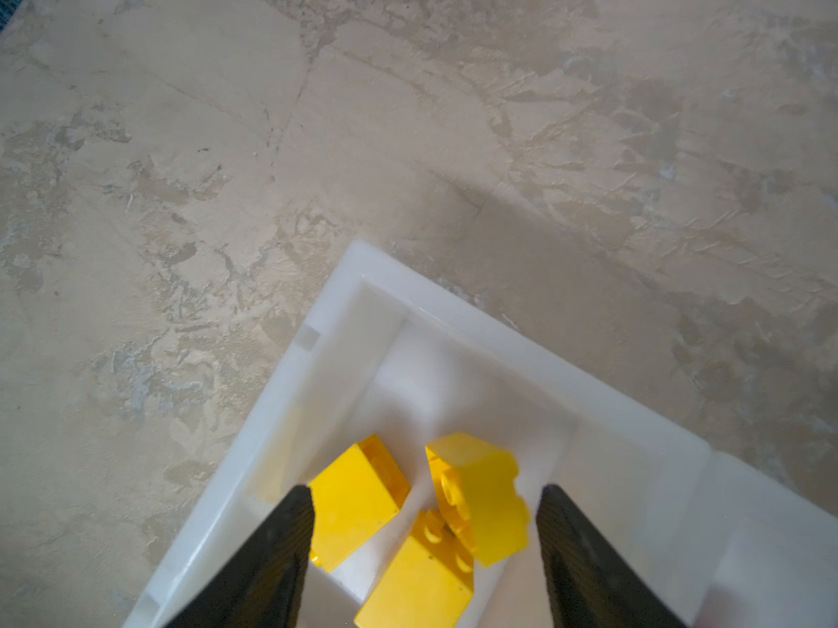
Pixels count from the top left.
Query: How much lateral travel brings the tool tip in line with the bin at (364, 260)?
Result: left: 2.1 centimeters
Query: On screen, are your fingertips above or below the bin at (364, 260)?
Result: below
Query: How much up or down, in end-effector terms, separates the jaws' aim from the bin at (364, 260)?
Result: up: 4.9 centimeters
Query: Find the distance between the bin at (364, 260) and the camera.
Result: 11.8 centimeters
